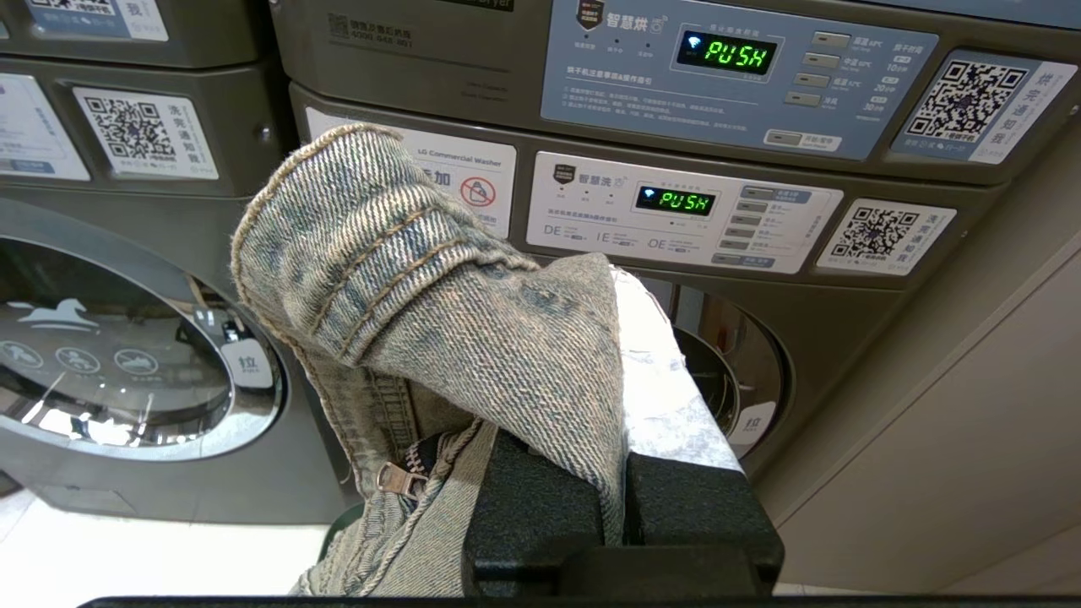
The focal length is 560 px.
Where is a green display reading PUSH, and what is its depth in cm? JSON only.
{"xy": [714, 51], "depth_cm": 41.2}
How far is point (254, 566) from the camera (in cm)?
110.1
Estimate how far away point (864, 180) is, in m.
0.49
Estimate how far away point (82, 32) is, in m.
0.45
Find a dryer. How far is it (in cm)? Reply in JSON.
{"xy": [771, 146], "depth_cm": 46.6}
